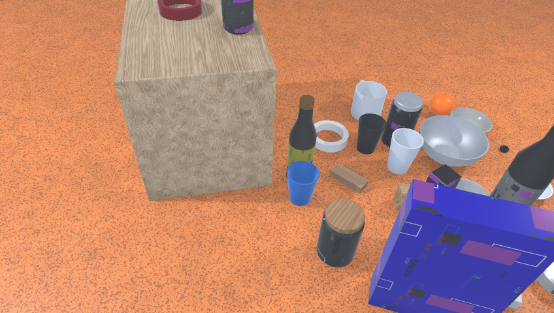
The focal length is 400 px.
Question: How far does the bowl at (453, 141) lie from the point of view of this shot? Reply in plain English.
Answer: About 1064 mm.

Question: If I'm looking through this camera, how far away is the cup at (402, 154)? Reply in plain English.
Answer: Roughly 925 mm from the viewpoint.

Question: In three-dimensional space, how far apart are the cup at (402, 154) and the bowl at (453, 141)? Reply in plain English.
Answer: Somewhere around 230 mm.

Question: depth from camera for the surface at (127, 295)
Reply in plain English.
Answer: It's 732 mm away.

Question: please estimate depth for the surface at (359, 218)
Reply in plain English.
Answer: Close to 719 mm.

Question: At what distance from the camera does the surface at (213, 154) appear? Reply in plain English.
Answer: 830 mm, roughly.

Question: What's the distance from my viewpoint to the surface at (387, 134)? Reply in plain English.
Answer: Its depth is about 1025 mm.

